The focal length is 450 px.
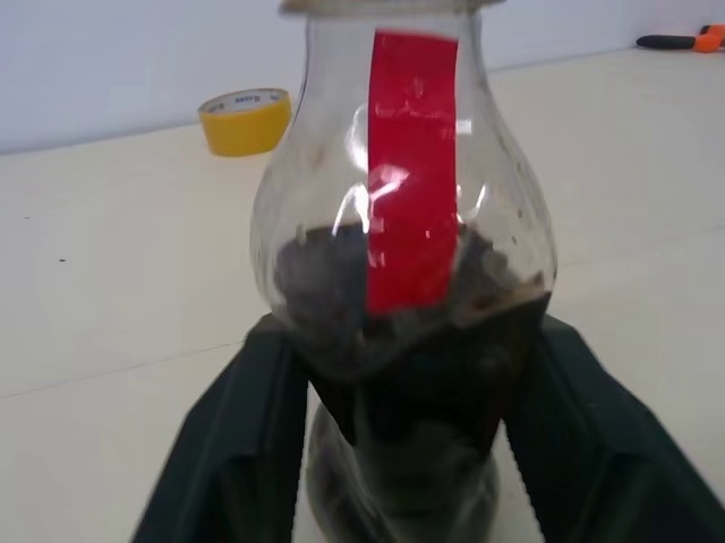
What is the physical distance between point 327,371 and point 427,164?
3.5 cm

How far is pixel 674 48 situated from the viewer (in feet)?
1.746

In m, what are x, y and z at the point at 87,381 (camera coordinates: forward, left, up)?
(0.189, 0.118, -0.046)

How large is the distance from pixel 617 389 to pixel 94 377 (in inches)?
7.90

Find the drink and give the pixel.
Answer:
[408, 341]

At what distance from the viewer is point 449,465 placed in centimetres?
7.7

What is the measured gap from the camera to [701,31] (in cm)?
59.2

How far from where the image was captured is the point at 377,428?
7.1 centimetres

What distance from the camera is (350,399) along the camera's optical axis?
2.77 inches

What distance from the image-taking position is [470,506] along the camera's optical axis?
0.297ft

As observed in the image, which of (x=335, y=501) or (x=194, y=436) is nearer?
(x=194, y=436)

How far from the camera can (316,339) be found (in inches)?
2.71

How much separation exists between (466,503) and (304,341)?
0.049 m

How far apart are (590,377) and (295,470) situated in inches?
1.97

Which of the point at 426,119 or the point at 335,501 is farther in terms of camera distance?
the point at 335,501

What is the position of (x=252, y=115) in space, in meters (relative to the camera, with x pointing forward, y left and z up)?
(0.387, 0.096, 0.138)

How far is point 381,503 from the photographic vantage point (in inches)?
3.28
